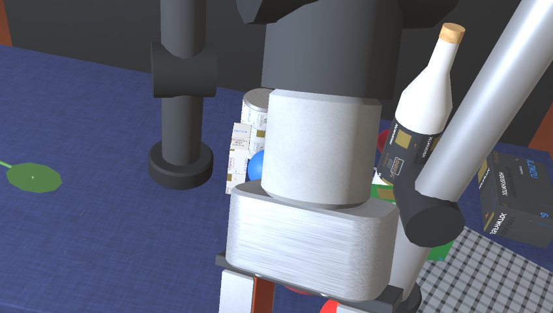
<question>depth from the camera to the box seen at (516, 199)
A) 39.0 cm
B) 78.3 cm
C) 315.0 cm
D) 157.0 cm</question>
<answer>B)</answer>
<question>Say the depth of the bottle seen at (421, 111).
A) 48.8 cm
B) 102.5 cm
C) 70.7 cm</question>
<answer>C)</answer>
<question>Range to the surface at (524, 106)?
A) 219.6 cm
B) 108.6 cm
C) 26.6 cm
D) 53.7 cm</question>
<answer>B)</answer>
